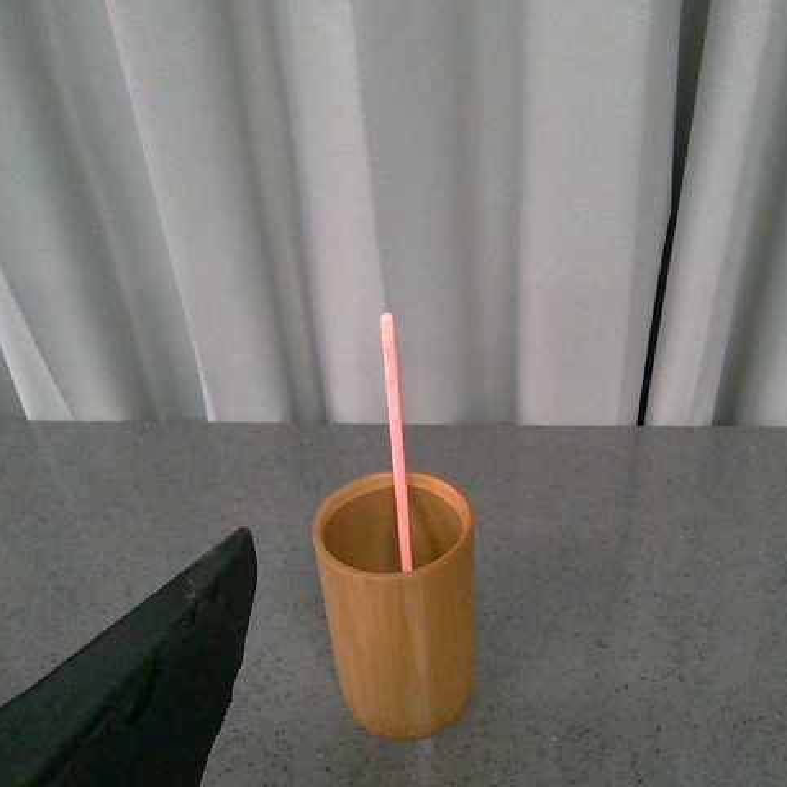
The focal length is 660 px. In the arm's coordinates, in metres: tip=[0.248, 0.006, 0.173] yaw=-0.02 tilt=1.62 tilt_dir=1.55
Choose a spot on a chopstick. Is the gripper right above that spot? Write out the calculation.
Chopstick: pixel (395, 433)
Spot straight below the gripper: below the image
Error right in the image ≈ -0.045 m
Error up in the image ≈ 0.223 m
Image right, in the arm's axes = (cos(yaw), sin(yaw)) = (cos(-0.02), sin(-0.02)) = (1.000, -0.020)
Image up, in the arm's axes = (-sin(yaw), cos(yaw)) = (0.020, 1.000)
Move = error right · image right + error up · image up = -0.045 · (1.000, -0.020) + 0.223 · (0.020, 1.000) = (-0.041, 0.224) m
Target = tip + move = (0.248, 0.006) + (-0.041, 0.224) = (0.207, 0.230) m
Length of the move = √((-0.041)² + 0.224²) = 0.228 m
Lined up (within 0.02 m)? 0.228 ≥ 0.02, so no
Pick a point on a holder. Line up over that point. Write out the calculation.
Holder: pixel (395, 615)
Spot straight below the gripper: below the image
Error right in the image ≈ -0.043 m
Error up in the image ≈ 0.149 m
Image right, in the arm's axes = (cos(yaw), sin(yaw)) = (cos(-0.02), sin(-0.02)) = (1.000, -0.020)
Image up, in the arm's axes = (-sin(yaw), cos(yaw)) = (0.020, 1.000)
Move = error right · image right + error up · image up = -0.043 · (1.000, -0.020) + 0.149 · (0.020, 1.000) = (-0.040, 0.150) m
Target = tip + move = (0.248, 0.006) + (-0.040, 0.150) = (0.208, 0.156) m
Length of the move = √((-0.040)² + 0.150²) = 0.155 m
Lined up before the move (within 0.02 m)? 0.155 ≥ 0.02, so no
